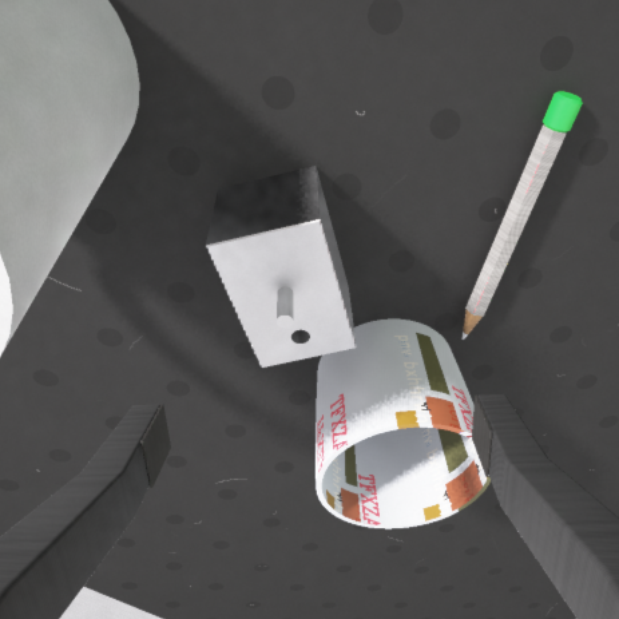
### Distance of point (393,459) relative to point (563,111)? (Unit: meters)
0.184

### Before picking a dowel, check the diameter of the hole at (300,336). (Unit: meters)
0.007

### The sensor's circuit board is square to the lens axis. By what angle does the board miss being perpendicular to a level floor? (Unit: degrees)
51

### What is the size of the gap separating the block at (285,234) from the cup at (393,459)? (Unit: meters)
0.022

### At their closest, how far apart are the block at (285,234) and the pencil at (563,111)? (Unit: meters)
0.057

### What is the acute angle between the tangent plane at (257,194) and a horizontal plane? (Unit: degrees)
90

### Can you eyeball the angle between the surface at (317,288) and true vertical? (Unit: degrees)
90

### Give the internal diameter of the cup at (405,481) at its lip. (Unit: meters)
0.073

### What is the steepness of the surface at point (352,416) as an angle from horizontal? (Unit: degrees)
88

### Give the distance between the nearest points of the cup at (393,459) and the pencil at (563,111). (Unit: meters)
0.008

